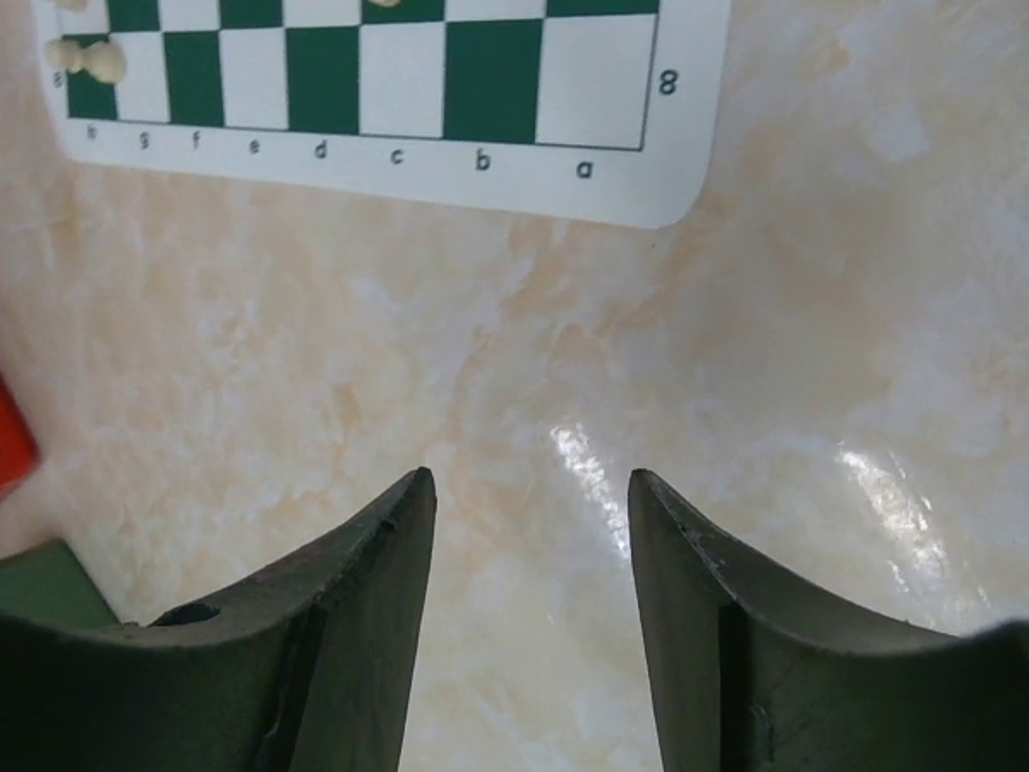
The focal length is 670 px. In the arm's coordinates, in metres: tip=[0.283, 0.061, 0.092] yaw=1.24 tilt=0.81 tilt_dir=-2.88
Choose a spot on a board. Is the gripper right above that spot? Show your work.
Board: pixel (558, 95)
Spot straight below the gripper: (660, 406)
Gap right in the picture ≈ -0.036 m
Gap up in the picture ≈ 0.095 m
Picture right, in the arm's axes = (cos(yaw), sin(yaw)) = (cos(1.24), sin(1.24)) = (0.325, 0.946)
Picture up, in the arm's axes = (-sin(yaw), cos(yaw)) = (-0.946, 0.325)
Move = gap right × picture right + gap up × picture up = -0.036 × (0.325, 0.946) + 0.095 × (-0.946, 0.325) = (-0.102, -0.003) m
New position = tip + move = (0.283, 0.061) + (-0.102, -0.003) = (0.181, 0.058) m
Distance to move = √((-0.102)² + (-0.003)²) = 0.102 m
Lined up (within 0.02 m)? 0.102 ≥ 0.02, so no
